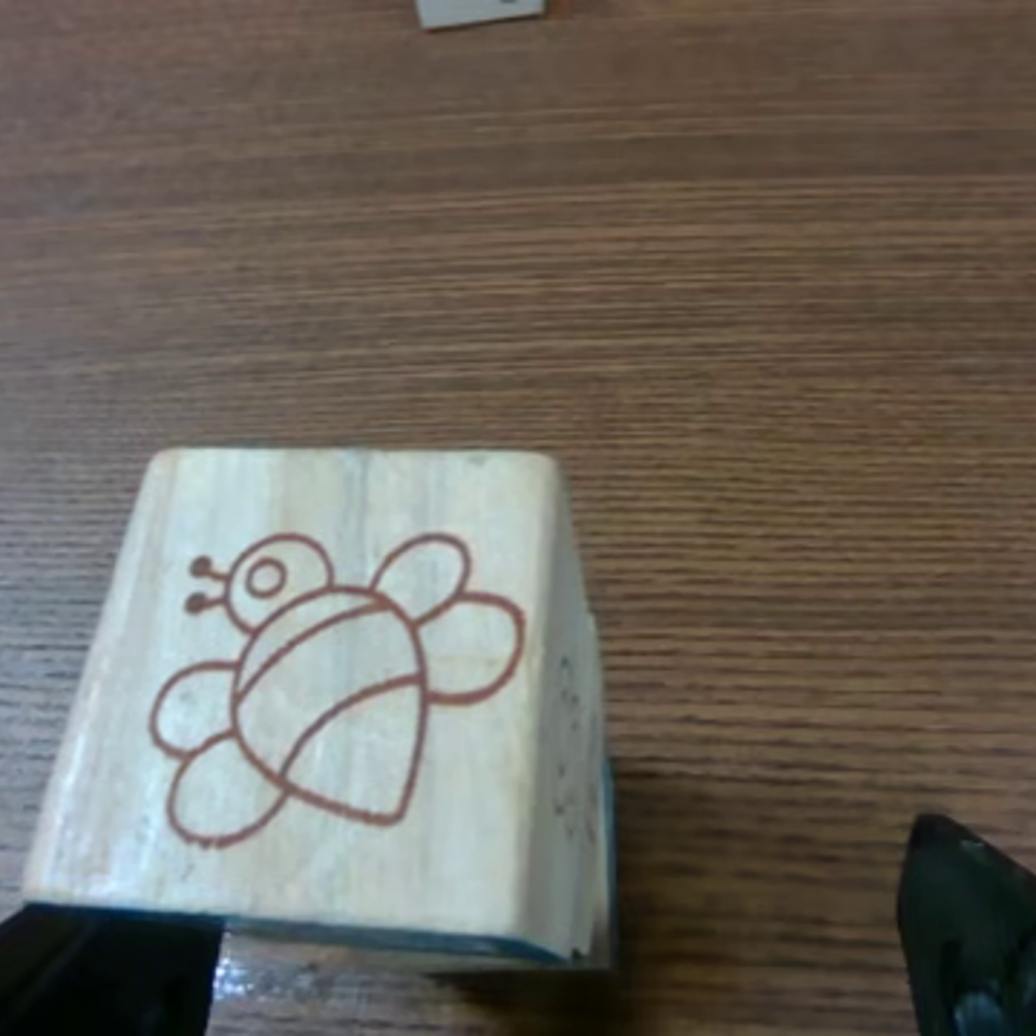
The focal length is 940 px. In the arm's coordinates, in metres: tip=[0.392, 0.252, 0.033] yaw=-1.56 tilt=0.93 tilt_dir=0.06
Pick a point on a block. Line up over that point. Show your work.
Block: at (329, 775)
Spot straight below the gripper: (564, 857)
Error right in the picture ≈ -0.012 m
Error up in the picture ≈ -0.002 m
Picture right, in the arm's axes = (cos(yaw), sin(yaw)) = (cos(-1.56), sin(-1.56)) = (0.011, -1.000)
Picture up, in the arm's axes = (-sin(yaw), cos(yaw)) = (1.000, 0.011)
Move = error right × picture right + error up × picture up = -0.012 × (0.011, -1.000) + (-0.002) × (1.000, 0.011) = (-0.002, 0.012) m
Target = tip + move = (0.392, 0.252) + (-0.002, 0.012) = (0.390, 0.264) m
Distance to move = √((-0.002)² + 0.012²) = 0.012 m
Lined up before the move (within 0.02 m)? 0.012 < 0.02, so yes
